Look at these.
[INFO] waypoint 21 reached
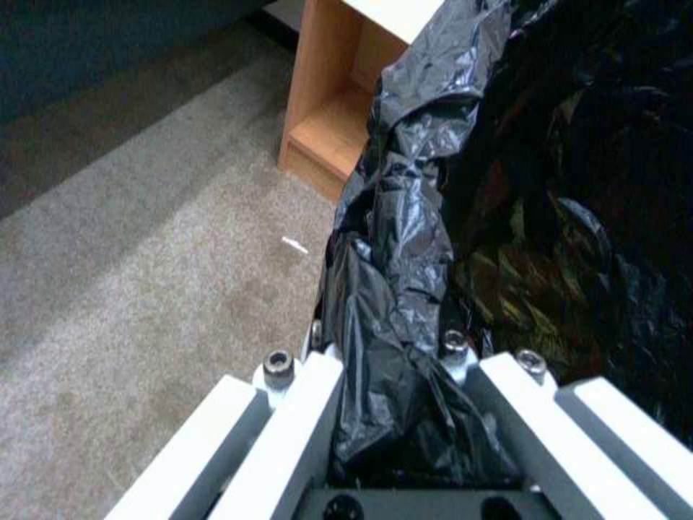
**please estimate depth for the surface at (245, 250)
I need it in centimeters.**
58.0

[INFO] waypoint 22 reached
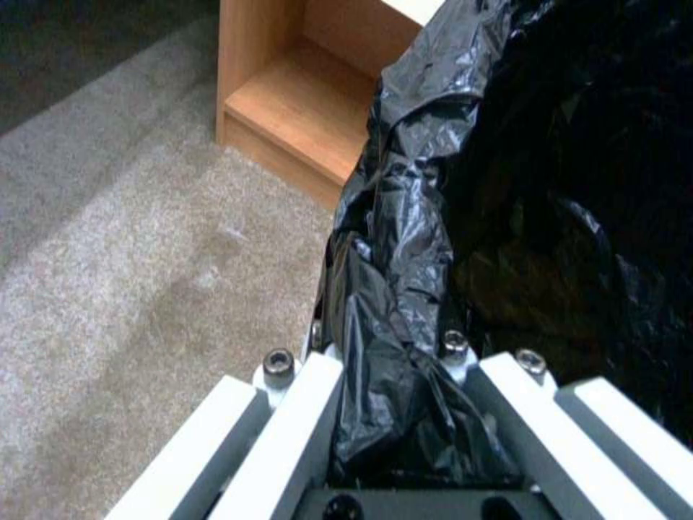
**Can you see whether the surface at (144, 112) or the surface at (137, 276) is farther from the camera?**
surface at (144, 112)

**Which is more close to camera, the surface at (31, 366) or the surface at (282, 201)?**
surface at (31, 366)

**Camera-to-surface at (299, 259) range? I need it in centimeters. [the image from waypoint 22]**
54.9

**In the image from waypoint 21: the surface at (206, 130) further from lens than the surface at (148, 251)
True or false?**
true

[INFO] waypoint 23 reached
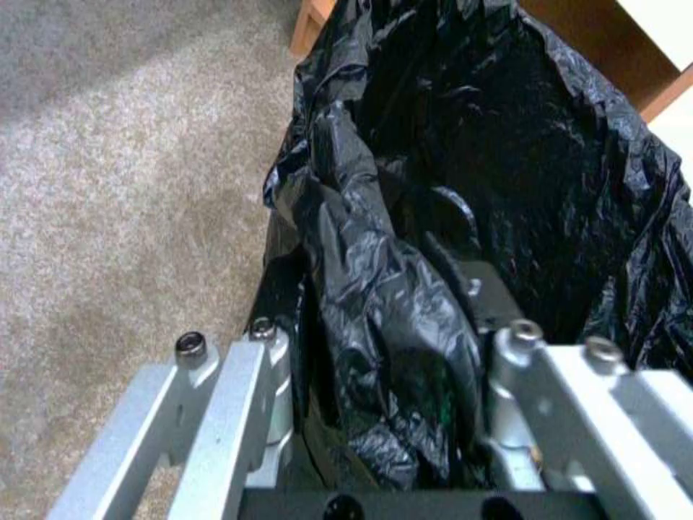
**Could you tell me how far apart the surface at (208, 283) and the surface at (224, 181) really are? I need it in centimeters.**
9.7

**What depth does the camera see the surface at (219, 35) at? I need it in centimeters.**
48.1

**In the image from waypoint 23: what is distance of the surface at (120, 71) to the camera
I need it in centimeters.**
39.4

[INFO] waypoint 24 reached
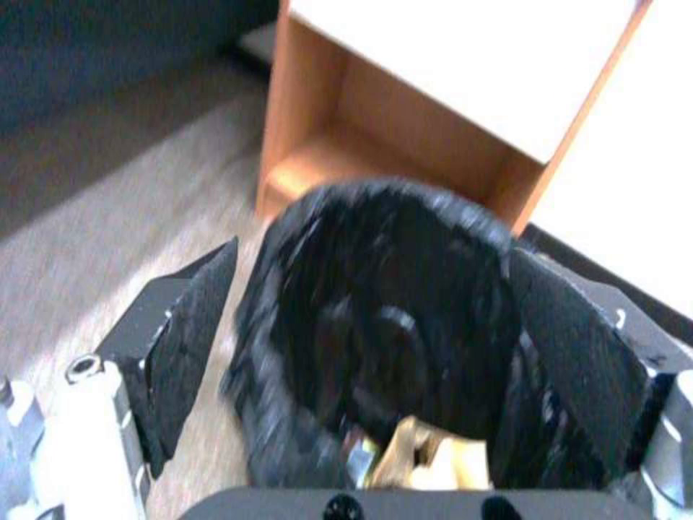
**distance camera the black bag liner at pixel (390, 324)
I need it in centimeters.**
36.4

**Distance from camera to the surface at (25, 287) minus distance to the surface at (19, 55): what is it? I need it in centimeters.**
10.5

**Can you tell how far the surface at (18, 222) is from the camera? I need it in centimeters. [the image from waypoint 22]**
44.2

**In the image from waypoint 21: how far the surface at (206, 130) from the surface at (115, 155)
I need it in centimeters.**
17.0

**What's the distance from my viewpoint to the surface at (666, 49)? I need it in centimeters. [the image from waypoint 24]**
63.5

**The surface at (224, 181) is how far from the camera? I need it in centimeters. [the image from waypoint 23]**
39.6

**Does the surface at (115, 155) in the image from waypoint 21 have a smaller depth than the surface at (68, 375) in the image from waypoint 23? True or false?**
false

